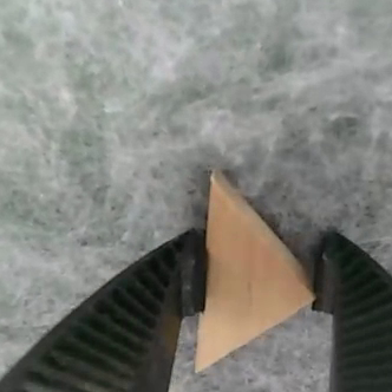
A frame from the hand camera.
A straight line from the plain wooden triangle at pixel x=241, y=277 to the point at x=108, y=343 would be 3.3 cm long.
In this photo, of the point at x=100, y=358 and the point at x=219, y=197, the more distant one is the point at x=219, y=197.
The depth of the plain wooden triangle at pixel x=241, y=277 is 11.5 cm.
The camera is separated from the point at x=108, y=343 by 9.4 cm.
